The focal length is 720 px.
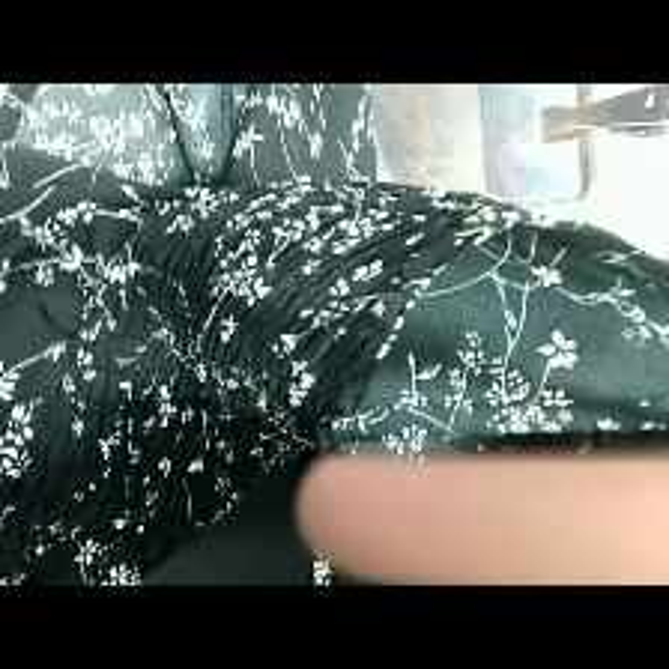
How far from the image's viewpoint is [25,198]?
19.1cm

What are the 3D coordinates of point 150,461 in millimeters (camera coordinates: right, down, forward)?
(-40, 28, 176)

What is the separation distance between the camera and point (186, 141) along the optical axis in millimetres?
261

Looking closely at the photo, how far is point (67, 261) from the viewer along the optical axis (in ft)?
0.604

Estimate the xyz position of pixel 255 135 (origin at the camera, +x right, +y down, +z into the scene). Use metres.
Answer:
(-0.022, -0.081, 0.274)

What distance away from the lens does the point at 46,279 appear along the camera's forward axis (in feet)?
0.603

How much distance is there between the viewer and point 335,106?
0.993 feet

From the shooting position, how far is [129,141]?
0.247 meters

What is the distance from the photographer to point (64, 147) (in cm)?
22.9

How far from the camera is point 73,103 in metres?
0.230

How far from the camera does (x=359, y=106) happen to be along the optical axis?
0.315 m

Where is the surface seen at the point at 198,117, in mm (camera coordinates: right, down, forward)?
(-42, -84, 262)
